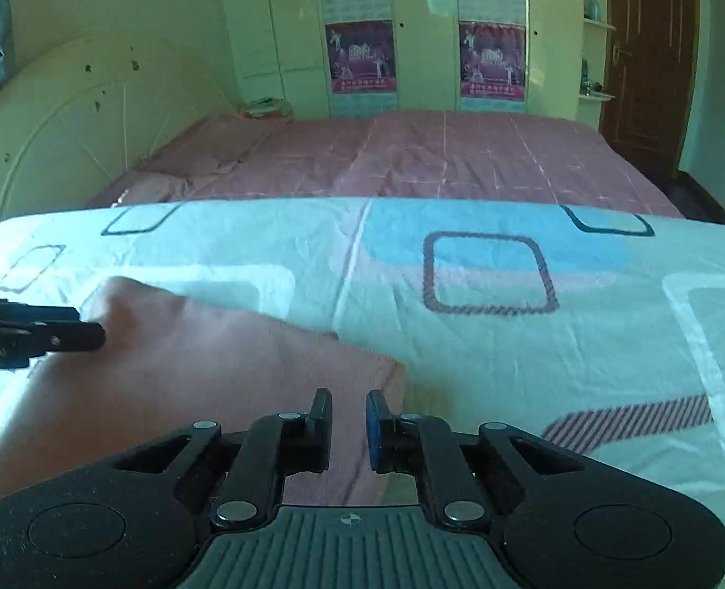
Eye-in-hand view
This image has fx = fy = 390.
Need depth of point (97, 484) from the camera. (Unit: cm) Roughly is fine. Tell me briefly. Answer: Close to 5 centimeters.
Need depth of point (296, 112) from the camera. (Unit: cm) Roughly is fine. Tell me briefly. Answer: Close to 222 centimeters.
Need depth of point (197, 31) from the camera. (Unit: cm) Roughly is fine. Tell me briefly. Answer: Close to 161 centimeters.
